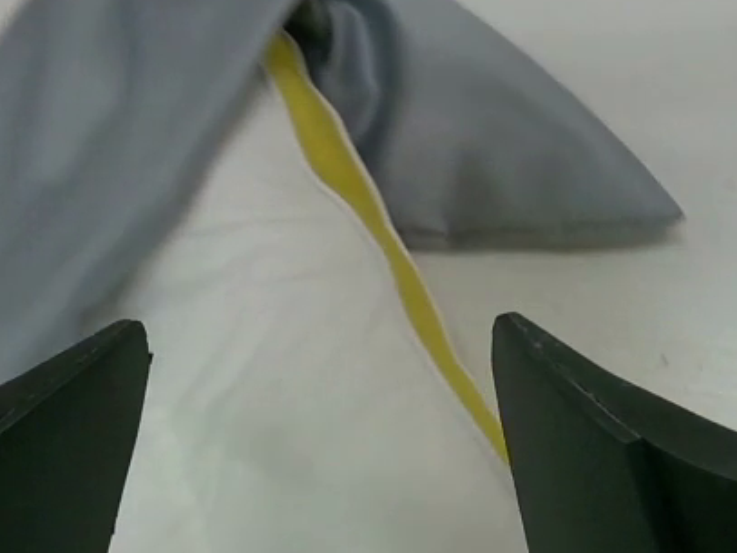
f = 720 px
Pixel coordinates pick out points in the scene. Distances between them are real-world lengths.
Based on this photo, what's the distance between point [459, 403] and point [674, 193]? 4.7 inches.
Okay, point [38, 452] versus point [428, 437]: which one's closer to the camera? Point [38, 452].
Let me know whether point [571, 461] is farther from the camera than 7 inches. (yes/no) No.
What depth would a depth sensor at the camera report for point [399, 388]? 12.1 inches.
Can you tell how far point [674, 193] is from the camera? 11.1 inches.
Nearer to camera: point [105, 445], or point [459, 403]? Point [105, 445].
